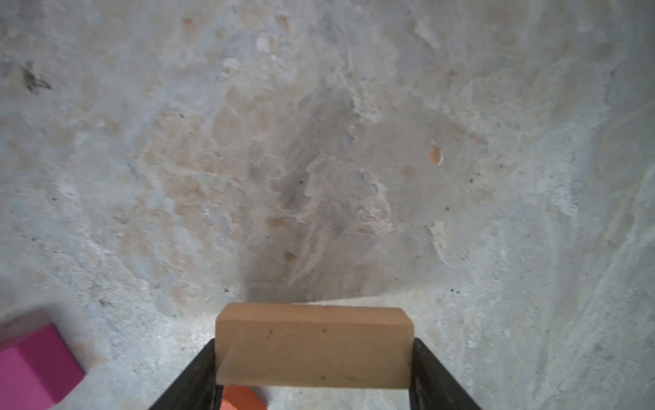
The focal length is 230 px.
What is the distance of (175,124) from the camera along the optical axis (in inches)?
3.94

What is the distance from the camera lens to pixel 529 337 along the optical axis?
141 millimetres

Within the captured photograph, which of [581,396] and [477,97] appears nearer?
[477,97]

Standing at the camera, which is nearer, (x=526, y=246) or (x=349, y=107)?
(x=349, y=107)

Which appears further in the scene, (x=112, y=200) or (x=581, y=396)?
(x=581, y=396)

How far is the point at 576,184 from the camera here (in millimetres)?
128

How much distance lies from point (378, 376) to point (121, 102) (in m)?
0.148

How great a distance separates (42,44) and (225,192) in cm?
8.5

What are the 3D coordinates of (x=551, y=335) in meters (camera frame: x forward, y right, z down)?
(0.143, 0.147, 0.066)

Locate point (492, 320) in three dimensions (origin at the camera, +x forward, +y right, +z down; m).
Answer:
(0.136, 0.105, 0.056)

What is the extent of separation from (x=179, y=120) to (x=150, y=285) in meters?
0.073

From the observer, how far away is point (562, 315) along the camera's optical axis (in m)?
0.141

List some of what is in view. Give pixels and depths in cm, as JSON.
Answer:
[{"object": "tan block", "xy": [314, 349], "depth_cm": 8.8}]

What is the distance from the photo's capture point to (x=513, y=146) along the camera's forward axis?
12.0 centimetres

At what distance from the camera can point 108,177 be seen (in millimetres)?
100

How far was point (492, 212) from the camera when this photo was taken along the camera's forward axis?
12.5 centimetres

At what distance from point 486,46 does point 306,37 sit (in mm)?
86

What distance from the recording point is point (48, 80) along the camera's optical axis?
3.64 inches
